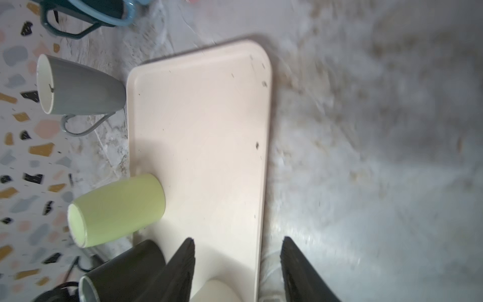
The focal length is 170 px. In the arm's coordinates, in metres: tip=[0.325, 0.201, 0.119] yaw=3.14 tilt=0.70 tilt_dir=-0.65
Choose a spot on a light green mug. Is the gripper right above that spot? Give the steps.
Light green mug: pixel (126, 204)
Where the gripper would land: (289, 195)
Error right in the picture ≈ -0.209 m
Error up in the picture ≈ -0.031 m
Picture right, in the arm's axes = (cos(yaw), sin(yaw)) = (cos(3.14), sin(3.14)) = (-1.000, 0.002)
Picture up, in the arm's axes = (-sin(yaw), cos(yaw)) = (-0.002, -1.000)
Move = error right * picture right + error up * picture up = -0.209 * (-1.000, 0.002) + (-0.031) * (-0.002, -1.000) = (0.209, 0.031) m
Target = tip + move = (0.325, 0.201) + (0.209, 0.031) = (0.534, 0.232) m
Length of the move = sqrt(0.209^2 + 0.031^2) = 0.211 m
Lined up (within 0.02 m)? 0.211 >= 0.02, so no
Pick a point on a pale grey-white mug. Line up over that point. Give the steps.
Pale grey-white mug: pixel (78, 90)
Where the gripper would land: (289, 195)
Error right in the picture ≈ -0.299 m
Error up in the picture ≈ 0.126 m
Picture right, in the arm's axes = (cos(yaw), sin(yaw)) = (cos(3.14), sin(3.14)) = (-1.000, 0.002)
Picture up, in the arm's axes = (-sin(yaw), cos(yaw)) = (-0.002, -1.000)
Move = error right * picture right + error up * picture up = -0.299 * (-1.000, 0.002) + 0.126 * (-0.002, -1.000) = (0.299, -0.127) m
Target = tip + move = (0.325, 0.201) + (0.299, -0.127) = (0.624, 0.074) m
Length of the move = sqrt(0.299^2 + (-0.127)^2) = 0.325 m
Lined up before moving (within 0.02 m)? 0.325 >= 0.02, so no
